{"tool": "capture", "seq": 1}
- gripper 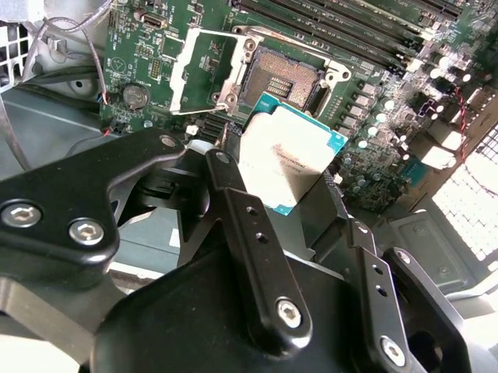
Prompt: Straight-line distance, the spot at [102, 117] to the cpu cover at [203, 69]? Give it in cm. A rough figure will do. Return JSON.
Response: {"answer_cm": 11}

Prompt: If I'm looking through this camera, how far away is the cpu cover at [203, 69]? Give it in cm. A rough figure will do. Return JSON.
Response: {"answer_cm": 25}

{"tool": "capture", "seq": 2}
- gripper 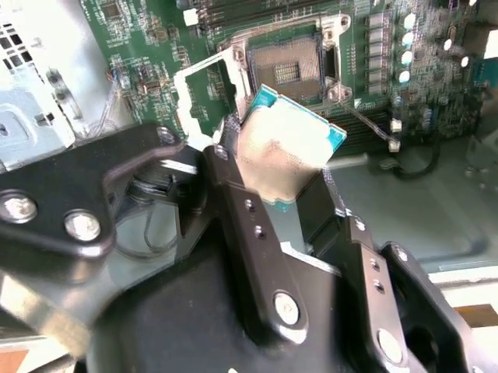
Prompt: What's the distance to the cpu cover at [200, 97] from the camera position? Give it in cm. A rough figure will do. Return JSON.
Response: {"answer_cm": 27}

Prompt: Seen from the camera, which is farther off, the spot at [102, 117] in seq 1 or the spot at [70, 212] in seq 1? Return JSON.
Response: {"answer": "spot at [102, 117] in seq 1"}

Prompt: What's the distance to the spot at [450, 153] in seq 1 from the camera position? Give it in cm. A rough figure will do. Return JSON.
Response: {"answer_cm": 26}

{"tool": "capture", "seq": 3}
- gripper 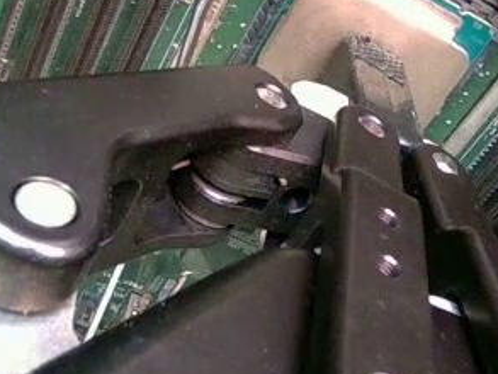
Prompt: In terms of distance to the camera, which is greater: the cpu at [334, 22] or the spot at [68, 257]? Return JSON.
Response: {"answer": "cpu at [334, 22]"}

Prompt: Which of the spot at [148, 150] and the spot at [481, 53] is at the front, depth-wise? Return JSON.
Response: {"answer": "spot at [148, 150]"}

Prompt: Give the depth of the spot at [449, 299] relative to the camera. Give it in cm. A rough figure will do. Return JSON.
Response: {"answer_cm": 10}

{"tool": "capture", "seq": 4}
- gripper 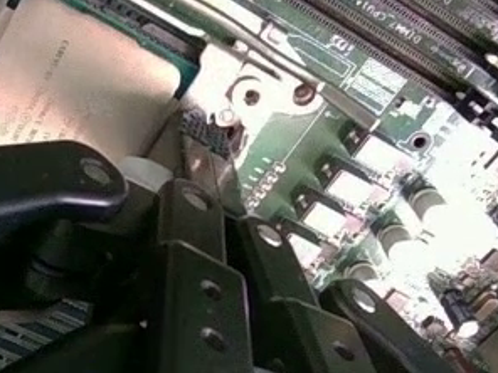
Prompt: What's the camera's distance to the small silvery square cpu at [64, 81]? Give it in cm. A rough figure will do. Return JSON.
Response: {"answer_cm": 14}

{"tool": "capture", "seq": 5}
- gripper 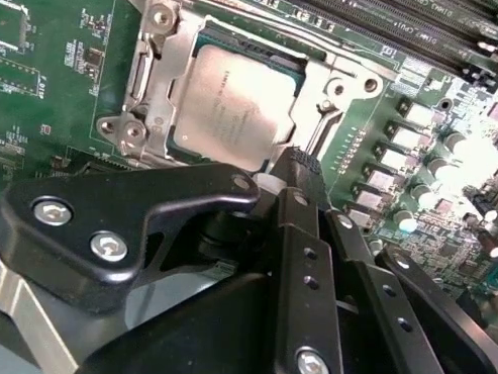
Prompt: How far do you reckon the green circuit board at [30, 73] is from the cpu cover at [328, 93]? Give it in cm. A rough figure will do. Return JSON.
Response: {"answer_cm": 12}

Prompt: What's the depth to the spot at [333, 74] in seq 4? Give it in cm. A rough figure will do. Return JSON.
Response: {"answer_cm": 16}

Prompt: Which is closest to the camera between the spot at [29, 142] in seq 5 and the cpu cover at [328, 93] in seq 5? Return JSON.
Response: {"answer": "cpu cover at [328, 93] in seq 5"}

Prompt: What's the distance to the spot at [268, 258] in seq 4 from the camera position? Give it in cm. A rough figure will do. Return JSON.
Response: {"answer_cm": 12}

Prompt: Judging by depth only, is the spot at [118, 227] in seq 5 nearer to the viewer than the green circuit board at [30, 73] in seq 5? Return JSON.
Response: {"answer": true}

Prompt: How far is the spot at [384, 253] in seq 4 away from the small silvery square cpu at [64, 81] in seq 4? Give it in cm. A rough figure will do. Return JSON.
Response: {"answer_cm": 9}

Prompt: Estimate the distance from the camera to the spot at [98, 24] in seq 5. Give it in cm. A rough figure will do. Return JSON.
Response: {"answer_cm": 15}

